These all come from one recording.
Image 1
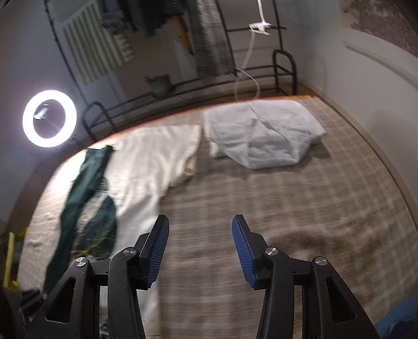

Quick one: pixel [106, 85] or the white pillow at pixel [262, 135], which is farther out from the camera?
pixel [106, 85]
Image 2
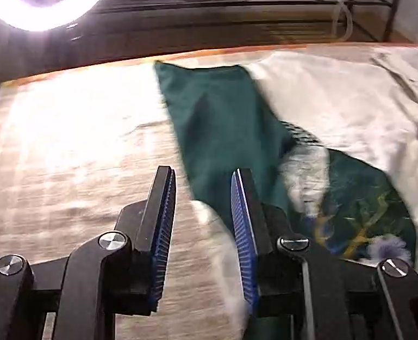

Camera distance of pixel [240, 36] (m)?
about 1.365 meters
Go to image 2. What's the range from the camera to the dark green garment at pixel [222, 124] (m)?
about 0.497 meters
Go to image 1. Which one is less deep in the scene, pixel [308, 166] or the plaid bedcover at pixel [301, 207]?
the plaid bedcover at pixel [301, 207]
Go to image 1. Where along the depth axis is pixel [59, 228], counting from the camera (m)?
about 0.309 meters
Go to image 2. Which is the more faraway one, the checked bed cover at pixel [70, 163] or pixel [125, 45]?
pixel [125, 45]
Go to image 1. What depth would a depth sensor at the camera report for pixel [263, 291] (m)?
about 0.166 meters
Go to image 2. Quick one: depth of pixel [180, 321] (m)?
about 0.312 meters
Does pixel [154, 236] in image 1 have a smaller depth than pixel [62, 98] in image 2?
yes
